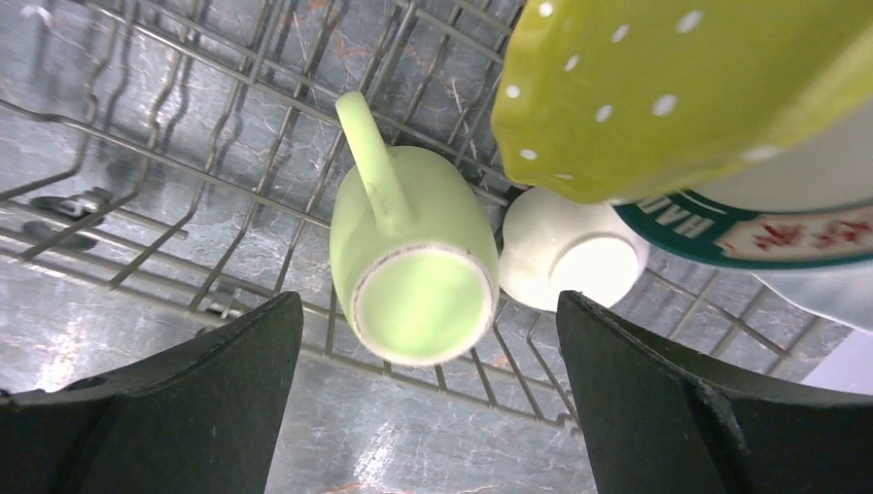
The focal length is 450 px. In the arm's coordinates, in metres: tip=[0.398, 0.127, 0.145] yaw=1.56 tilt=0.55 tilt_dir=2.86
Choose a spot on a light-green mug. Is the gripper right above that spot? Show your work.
Light-green mug: pixel (413, 249)
Spot straight below the gripper: (421, 275)
Offset right in the image ~ -0.003 m
Offset up in the image ~ 0.010 m
Image right, in the arm's axes = (cos(yaw), sin(yaw)) = (cos(1.56), sin(1.56)) = (0.011, 1.000)
Image up, in the arm's axes = (-sin(yaw), cos(yaw)) = (-1.000, 0.011)
Move = offset right * image right + offset up * image up = -0.003 * (0.011, 1.000) + 0.010 * (-1.000, 0.011) = (-0.010, -0.003) m
Target = tip + move = (0.398, 0.127) + (-0.010, -0.003) = (0.388, 0.124) m
Length of the move = sqrt((-0.010)**2 + (-0.003)**2) = 0.010 m
Lined up (within 0.02 m)? 0.010 < 0.02, so yes
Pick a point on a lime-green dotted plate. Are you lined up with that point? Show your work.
Lime-green dotted plate: pixel (662, 92)
Spot straight below the gripper: (421, 275)
Offset right in the image ~ 0.075 m
Offset up in the image ~ 0.065 m
Image right, in the arm's axes = (cos(yaw), sin(yaw)) = (cos(1.56), sin(1.56)) = (0.011, 1.000)
Image up, in the arm's axes = (-sin(yaw), cos(yaw)) = (-1.000, 0.011)
Move = offset right * image right + offset up * image up = 0.075 * (0.011, 1.000) + 0.065 * (-1.000, 0.011) = (-0.064, 0.076) m
Target = tip + move = (0.398, 0.127) + (-0.064, 0.076) = (0.334, 0.203) m
Length of the move = sqrt((-0.064)**2 + 0.076**2) = 0.099 m
Lined up (within 0.02 m)? 0.099 >= 0.02, so no
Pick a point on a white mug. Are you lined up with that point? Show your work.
White mug: pixel (573, 249)
Spot straight below the gripper: (421, 275)
Offset right in the image ~ 0.092 m
Offset up in the image ~ -0.019 m, after correcting for the viewing angle (in raw pixels, the point is above the landing spot)
Image right, in the arm's axes = (cos(yaw), sin(yaw)) = (cos(1.56), sin(1.56)) = (0.011, 1.000)
Image up, in the arm's axes = (-sin(yaw), cos(yaw)) = (-1.000, 0.011)
Move = offset right * image right + offset up * image up = 0.092 * (0.011, 1.000) + (-0.019) * (-1.000, 0.011) = (0.020, 0.092) m
Target = tip + move = (0.398, 0.127) + (0.020, 0.092) = (0.418, 0.219) m
Length of the move = sqrt(0.020**2 + 0.092**2) = 0.094 m
Lined up (within 0.02 m)? 0.094 >= 0.02, so no
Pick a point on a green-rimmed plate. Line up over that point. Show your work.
Green-rimmed plate: pixel (780, 216)
Spot straight below the gripper: (421, 275)
Offset right in the image ~ 0.124 m
Offset up in the image ~ 0.023 m
Image right, in the arm's axes = (cos(yaw), sin(yaw)) = (cos(1.56), sin(1.56)) = (0.011, 1.000)
Image up, in the arm's axes = (-sin(yaw), cos(yaw)) = (-1.000, 0.011)
Move = offset right * image right + offset up * image up = 0.124 * (0.011, 1.000) + 0.023 * (-1.000, 0.011) = (-0.022, 0.124) m
Target = tip + move = (0.398, 0.127) + (-0.022, 0.124) = (0.376, 0.251) m
Length of the move = sqrt((-0.022)**2 + 0.124**2) = 0.126 m
Already lined up (within 0.02 m)? 0.126 >= 0.02, so no
